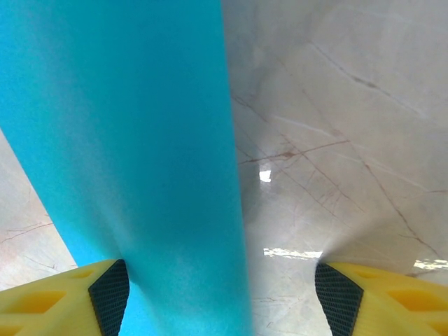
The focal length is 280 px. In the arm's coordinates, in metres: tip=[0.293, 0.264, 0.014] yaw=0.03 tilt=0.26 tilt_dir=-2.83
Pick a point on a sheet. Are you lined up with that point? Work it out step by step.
Sheet: at (133, 140)
Going straight down, the gripper lands at: (226, 268)
Error right in the image ≈ -0.027 m
Error up in the image ≈ 0.046 m
Image right, in the arm's axes = (cos(yaw), sin(yaw)) = (cos(0.03), sin(0.03)) = (1.000, 0.030)
Image up, in the arm's axes = (-sin(yaw), cos(yaw)) = (-0.030, 1.000)
Move = error right × image right + error up × image up = -0.027 × (1.000, 0.030) + 0.046 × (-0.030, 1.000) = (-0.028, 0.045) m
New position = tip + move = (0.293, 0.264) + (-0.028, 0.045) = (0.265, 0.309) m
Length of the move = √((-0.028)² + 0.045²) = 0.053 m
Lined up (within 0.02 m)? 0.053 ≥ 0.02, so no
